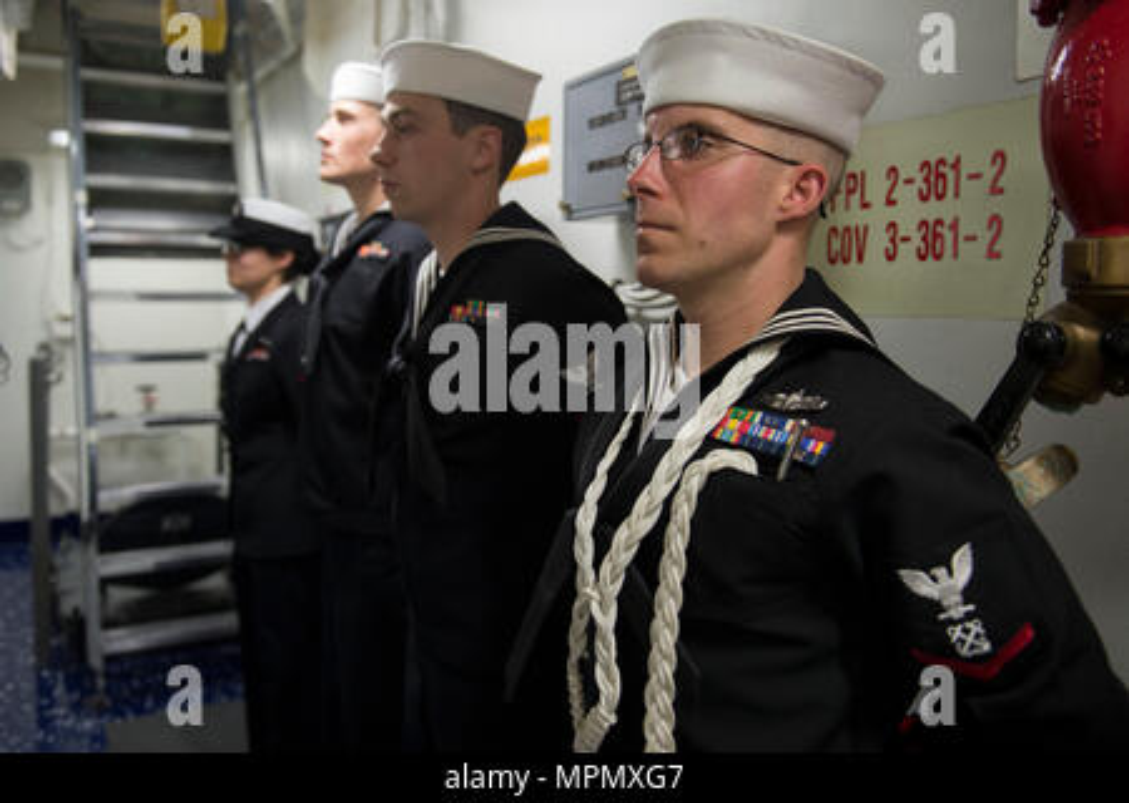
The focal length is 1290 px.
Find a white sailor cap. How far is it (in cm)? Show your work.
Position in the image: (761, 76)
Edges: (641, 51), (874, 99)
Apparent size = √((874 − 641)² + (99 − 51)²) = 238 px
True size ≈ 25.8 cm
Depth = focal length × true size ÷ apparent size = 1290 × 25.8 ÷ 238 = 139.8 cm
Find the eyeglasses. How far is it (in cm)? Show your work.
Position in the image: (688, 146)
Edges: (623, 154), (799, 161)
Apparent size = √((799 − 623)² + (161 − 154)²) = 176 px
True size ≈ 19.2 cm
Depth = focal length × true size ÷ apparent size = 1290 × 19.2 ÷ 176 = 140.7 cm
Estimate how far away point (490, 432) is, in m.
1.862
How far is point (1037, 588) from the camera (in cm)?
119.8
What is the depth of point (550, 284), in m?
1.895
